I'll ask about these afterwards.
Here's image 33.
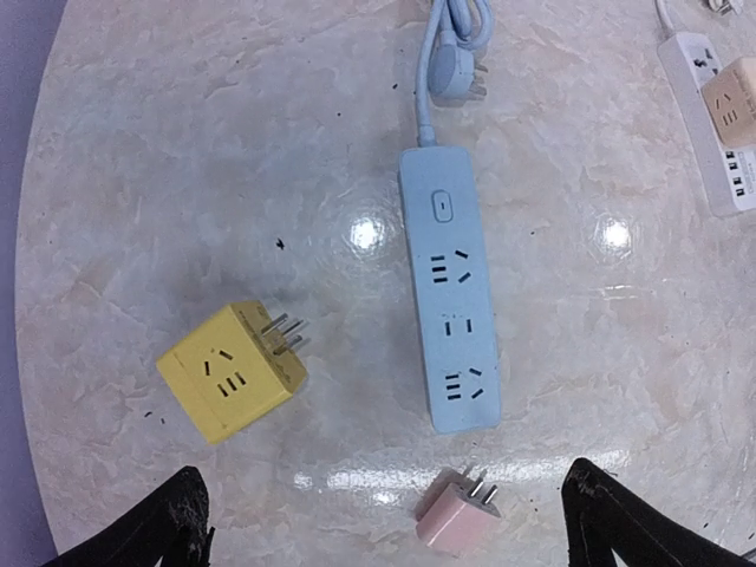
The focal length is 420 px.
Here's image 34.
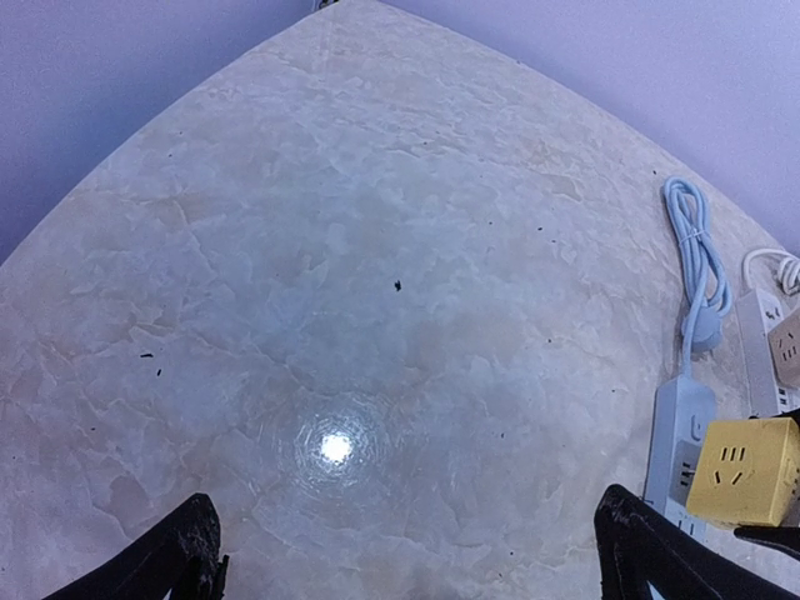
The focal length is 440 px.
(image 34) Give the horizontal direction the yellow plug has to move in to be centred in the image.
left

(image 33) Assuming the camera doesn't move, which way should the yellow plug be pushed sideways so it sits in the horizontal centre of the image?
right

